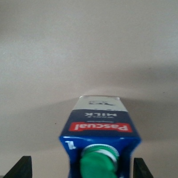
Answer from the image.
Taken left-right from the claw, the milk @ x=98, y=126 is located 0.015 m right.
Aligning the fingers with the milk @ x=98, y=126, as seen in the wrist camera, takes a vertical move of 0.039 m up.
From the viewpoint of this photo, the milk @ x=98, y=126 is 0.163 m away.
